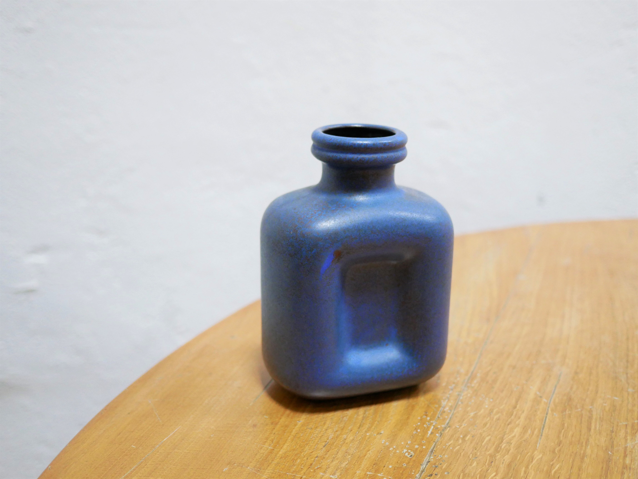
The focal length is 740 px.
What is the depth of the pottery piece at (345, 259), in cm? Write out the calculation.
Edges: (356, 123), (356, 395)
True span ~ 17.9 cm
Span in the image = 395 - 123 = 272 px
Depth = focal length * true span / span in the image = 740 * 17.9 / 272 = 48.7 cm
